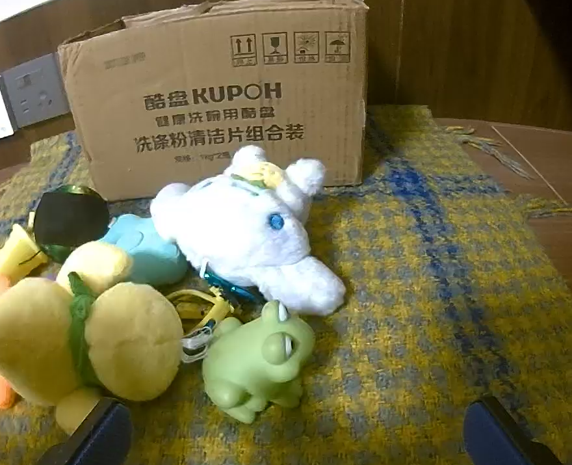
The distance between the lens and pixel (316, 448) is 0.166 meters.
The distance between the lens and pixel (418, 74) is 0.452 meters.
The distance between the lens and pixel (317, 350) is 0.210 meters.
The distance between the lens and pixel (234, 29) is 0.250 meters.
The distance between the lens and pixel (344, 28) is 0.249 meters.
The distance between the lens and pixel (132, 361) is 0.171 meters.
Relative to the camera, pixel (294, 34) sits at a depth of 0.253 meters.
